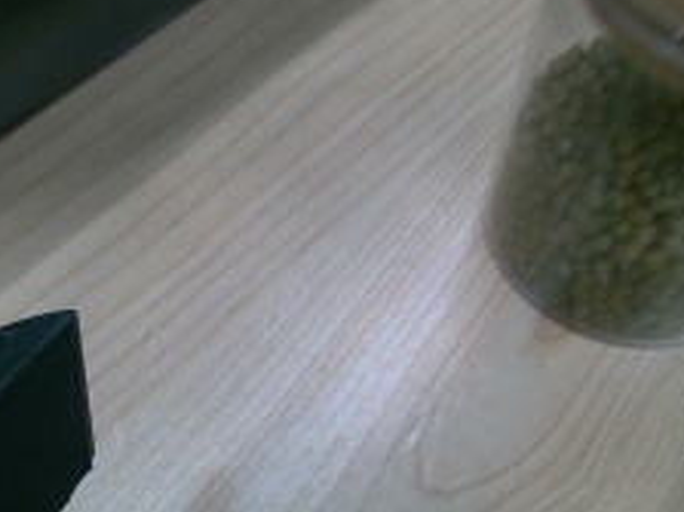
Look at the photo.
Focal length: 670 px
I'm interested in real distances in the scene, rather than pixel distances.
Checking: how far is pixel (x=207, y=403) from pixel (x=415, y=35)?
Straight line: 13.3 centimeters.
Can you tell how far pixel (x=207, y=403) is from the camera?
I'd say 14.2 centimeters.
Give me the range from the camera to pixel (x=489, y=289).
16.0 centimeters from the camera.
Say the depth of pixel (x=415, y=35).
It's 21.2 centimeters away.
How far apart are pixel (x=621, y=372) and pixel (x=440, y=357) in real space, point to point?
Estimated: 4.1 centimeters.
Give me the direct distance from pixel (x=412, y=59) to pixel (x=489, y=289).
My estimate is 8.3 centimeters.
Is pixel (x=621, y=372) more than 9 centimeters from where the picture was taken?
yes
